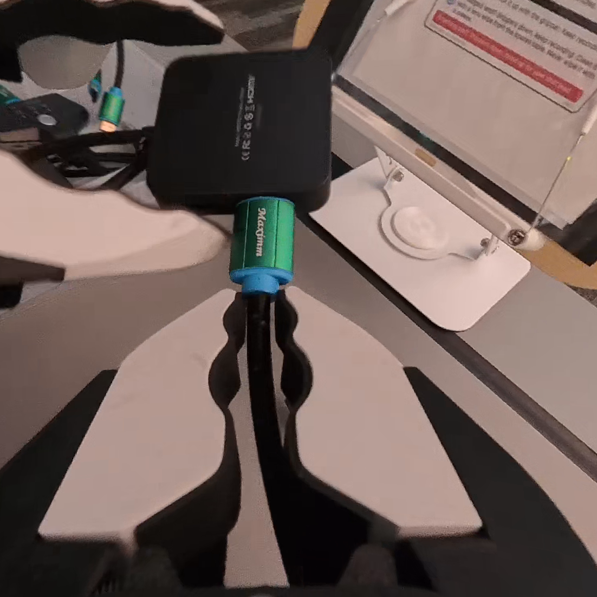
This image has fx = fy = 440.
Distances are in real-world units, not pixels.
<question>need distance the point at [244, 534] to the point at [8, 518]
Round it. Don't use digits.</question>
<answer>Eleven inches</answer>
<question>What's the depth of the point at [174, 466] in this frame? Round it. Don't use digits.</question>
<answer>Three inches</answer>
<question>How far do you reckon the point at [174, 466] is from the point at [537, 140]? Round it. Don't use digits.</question>
<answer>Thirteen inches</answer>
